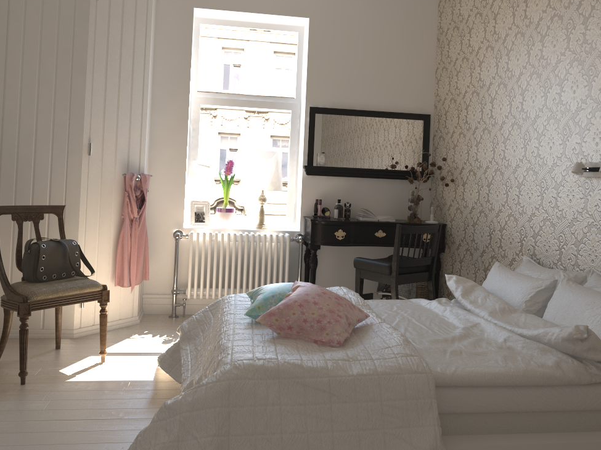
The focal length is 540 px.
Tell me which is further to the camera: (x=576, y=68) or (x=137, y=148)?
(x=137, y=148)

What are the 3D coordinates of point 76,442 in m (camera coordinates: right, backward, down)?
(-0.92, -2.32, 0.89)

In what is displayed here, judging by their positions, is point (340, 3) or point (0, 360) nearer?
point (0, 360)

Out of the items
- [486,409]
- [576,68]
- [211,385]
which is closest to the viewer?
[211,385]

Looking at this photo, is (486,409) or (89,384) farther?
(89,384)

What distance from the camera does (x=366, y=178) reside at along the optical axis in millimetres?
4594

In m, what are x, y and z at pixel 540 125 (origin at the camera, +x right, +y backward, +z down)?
(1.39, -3.12, -0.57)

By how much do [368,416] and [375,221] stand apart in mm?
2559

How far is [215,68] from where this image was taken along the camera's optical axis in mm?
4589

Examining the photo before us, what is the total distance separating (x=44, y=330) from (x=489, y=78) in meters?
3.45

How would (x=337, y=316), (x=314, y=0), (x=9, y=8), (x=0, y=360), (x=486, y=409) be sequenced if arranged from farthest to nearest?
(x=314, y=0) > (x=9, y=8) > (x=0, y=360) > (x=337, y=316) > (x=486, y=409)

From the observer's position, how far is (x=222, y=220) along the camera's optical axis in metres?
4.47

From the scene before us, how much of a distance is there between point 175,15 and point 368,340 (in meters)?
3.25

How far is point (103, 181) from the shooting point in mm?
3754

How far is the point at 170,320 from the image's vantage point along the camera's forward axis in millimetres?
4250

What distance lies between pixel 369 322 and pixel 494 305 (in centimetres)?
70

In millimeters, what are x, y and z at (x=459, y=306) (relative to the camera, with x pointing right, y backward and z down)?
(845, -2953, 432)

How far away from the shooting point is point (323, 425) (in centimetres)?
178

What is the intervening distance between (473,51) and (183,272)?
9.24 ft

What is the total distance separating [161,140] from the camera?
4.30 meters

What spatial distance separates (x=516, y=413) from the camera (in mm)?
1972

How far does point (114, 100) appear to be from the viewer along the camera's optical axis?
12.3 feet

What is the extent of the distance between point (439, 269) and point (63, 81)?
10.2 feet
